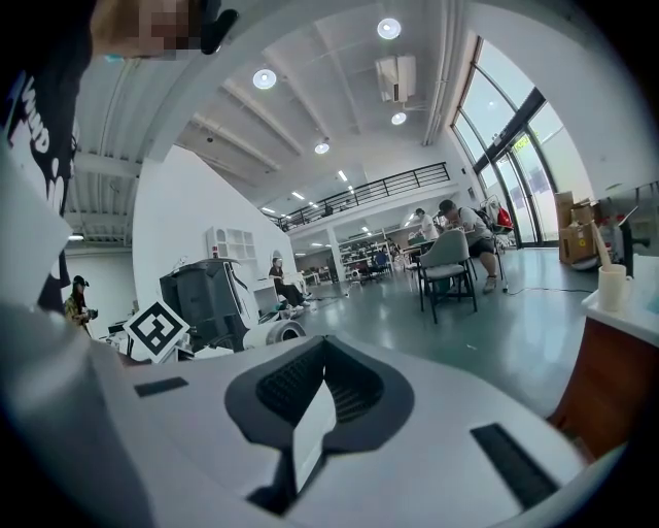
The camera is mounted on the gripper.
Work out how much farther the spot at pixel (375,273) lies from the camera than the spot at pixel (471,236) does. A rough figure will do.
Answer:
Around 12 feet.
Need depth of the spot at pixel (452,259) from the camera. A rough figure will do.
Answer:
Around 4 feet.
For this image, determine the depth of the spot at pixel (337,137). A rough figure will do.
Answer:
Around 18 feet.
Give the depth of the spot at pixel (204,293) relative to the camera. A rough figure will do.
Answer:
Around 4 feet.
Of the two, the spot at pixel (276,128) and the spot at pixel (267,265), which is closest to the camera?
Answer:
The spot at pixel (267,265).
